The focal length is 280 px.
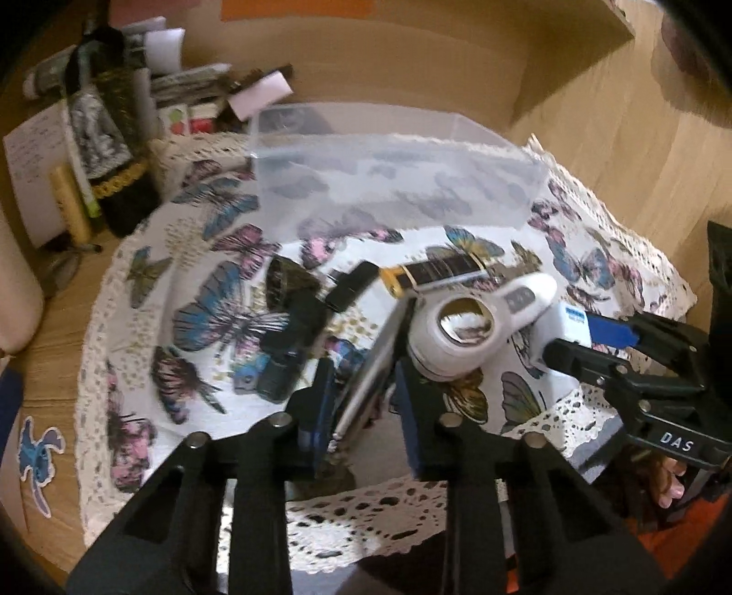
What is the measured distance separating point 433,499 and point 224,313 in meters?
0.150

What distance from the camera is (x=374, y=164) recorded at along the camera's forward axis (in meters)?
0.170

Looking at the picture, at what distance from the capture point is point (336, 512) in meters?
0.092

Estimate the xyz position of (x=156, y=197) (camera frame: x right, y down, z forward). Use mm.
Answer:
(-218, -102, 220)

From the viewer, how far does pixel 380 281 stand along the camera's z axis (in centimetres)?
18.5

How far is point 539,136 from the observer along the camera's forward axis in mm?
385

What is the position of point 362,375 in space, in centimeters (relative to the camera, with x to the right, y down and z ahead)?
(-0.2, 3.7, 12.7)

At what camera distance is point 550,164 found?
37.3 cm

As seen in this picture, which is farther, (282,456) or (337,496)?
(337,496)

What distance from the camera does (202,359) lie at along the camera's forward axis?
131 mm

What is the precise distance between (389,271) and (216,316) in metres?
0.113

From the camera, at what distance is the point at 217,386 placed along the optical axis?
0.124 meters

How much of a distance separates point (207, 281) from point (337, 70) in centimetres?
35.4

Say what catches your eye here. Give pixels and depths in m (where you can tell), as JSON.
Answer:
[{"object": "butterfly cloth", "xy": [215, 316], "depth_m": 0.151}, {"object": "dark wine bottle", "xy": [110, 137]}, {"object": "round lens", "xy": [467, 325], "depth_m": 0.130}, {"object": "clear plastic bin", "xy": [394, 179]}, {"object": "blue label", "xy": [563, 330], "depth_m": 0.131}]

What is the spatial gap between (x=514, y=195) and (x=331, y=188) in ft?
0.564

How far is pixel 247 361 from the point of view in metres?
0.136

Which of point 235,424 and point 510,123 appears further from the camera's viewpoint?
point 510,123

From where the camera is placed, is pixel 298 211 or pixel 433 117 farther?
pixel 433 117
